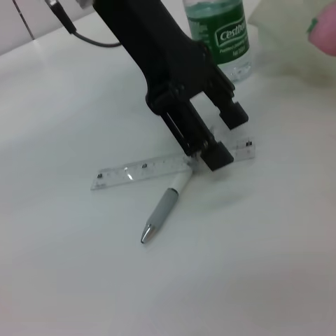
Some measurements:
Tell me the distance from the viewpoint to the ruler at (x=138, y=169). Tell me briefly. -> From the viewpoint of this photo, the ruler at (x=138, y=169) is 16.4 in away.
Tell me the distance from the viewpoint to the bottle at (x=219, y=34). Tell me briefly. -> From the viewpoint of this photo, the bottle at (x=219, y=34) is 17.4 in away.
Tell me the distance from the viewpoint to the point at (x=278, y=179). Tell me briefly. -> From the viewpoint of this photo, the point at (x=278, y=179) is 14.0 in away.
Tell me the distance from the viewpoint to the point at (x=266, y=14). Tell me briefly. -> From the viewpoint of this photo, the point at (x=266, y=14) is 18.8 in away.
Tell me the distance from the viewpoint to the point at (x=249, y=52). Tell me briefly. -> From the viewpoint of this photo, the point at (x=249, y=52) is 18.8 in away.
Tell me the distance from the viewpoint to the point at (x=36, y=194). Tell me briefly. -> From the viewpoint of this photo, the point at (x=36, y=194) is 17.0 in away.
